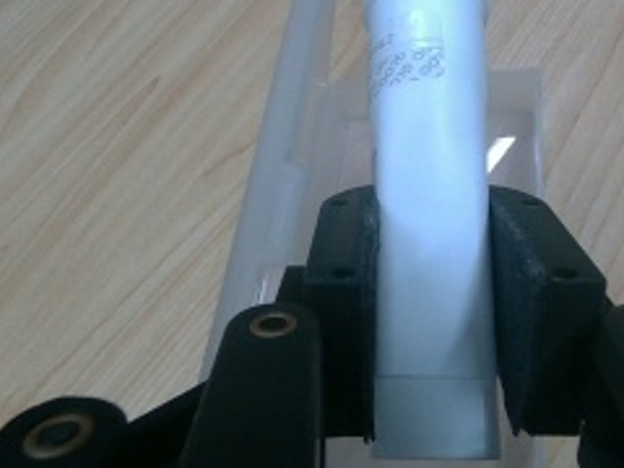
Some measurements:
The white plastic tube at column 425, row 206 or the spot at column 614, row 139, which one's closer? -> Pretty sure it's the white plastic tube at column 425, row 206.
